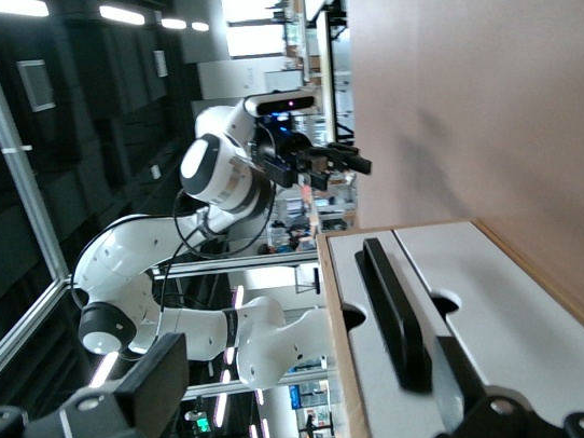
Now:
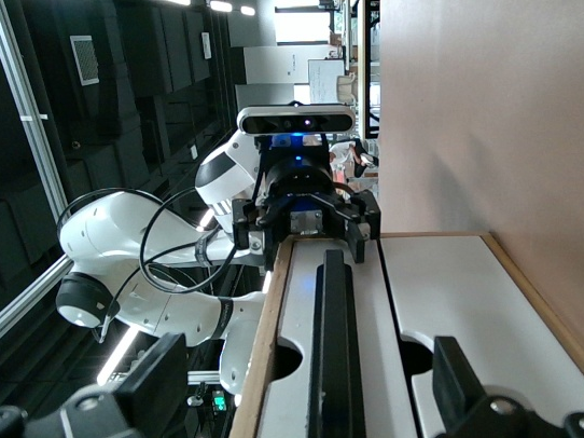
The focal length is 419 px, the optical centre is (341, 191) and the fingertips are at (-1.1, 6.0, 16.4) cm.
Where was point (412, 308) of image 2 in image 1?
[433, 275]
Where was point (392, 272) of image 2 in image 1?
[411, 252]
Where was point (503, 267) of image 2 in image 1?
[494, 243]
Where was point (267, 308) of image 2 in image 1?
[327, 285]
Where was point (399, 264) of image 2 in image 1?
[413, 246]
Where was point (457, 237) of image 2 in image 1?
[450, 224]
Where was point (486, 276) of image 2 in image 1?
[482, 250]
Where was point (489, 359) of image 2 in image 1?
[498, 303]
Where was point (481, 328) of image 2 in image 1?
[488, 286]
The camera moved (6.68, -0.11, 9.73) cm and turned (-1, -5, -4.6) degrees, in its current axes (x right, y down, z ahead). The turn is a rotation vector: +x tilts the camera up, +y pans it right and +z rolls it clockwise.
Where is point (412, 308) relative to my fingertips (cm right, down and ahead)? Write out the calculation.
Match in image 1: (433, 275)
Lens distortion: small
Corrected for the turn = (433, 275) rotated by (1, 5, 4.6) degrees = (465, 278)
Parallax in x = 465 - 412 = 53 px
Pixels from centre = 465 - 341 = 124 px
Depth = (focal length × move right - pixels from centre × move ahead) / parallax = (419 × 6.68 - 124 × 9.73) / 53 = (2798.92 - 1206.52) / 53 = 1592.4 / 53 = 30.0 cm
Right of the camera = (x - centre x) × depth / focal length = (412 - 341) × 30.0 / 419 = 5.1 cm
Down from the camera = (y - centre y) × depth / focal length = (308 - 191) × 30.0 / 419 = 8.4 cm
From the fingertips = (right, down, depth) - fingertips = (5.1, 8.4, 30.0) - (-1.1, 6.0, 16.4) = (6.2, 2.4, 13.6) cm
If I closed now, would that point be between the fingertips? no
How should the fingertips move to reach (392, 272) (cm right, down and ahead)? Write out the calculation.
Match in image 1: (411, 252)
Lens distortion: small
Corrected for the turn = (411, 252) rotated by (1, 5, 4.6) degrees = (444, 253)
Parallax in x = 444 - 392 = 52 px
Pixels from centre = 444 - 341 = 103 px
Depth = (focal length × move right - pixels from centre × move ahead) / parallax = (419 × 6.68 - 103 × 9.73) / 52 = (2798.92 - 1002.19) / 52 = 1796.73 / 52 = 34.6 cm
Right of the camera = (x - centre x) × depth / focal length = (392 - 341) × 34.6 / 419 = 4.2 cm
Down from the camera = (y - centre y) × depth / focal length = (272 - 191) × 34.6 / 419 = 6.7 cm
From the fingertips = (right, down, depth) - fingertips = (4.2, 6.7, 34.6) - (-1.1, 6.0, 16.4) = (5.3, 0.7, 18.2) cm
If I closed now, would that point be between the fingertips? no
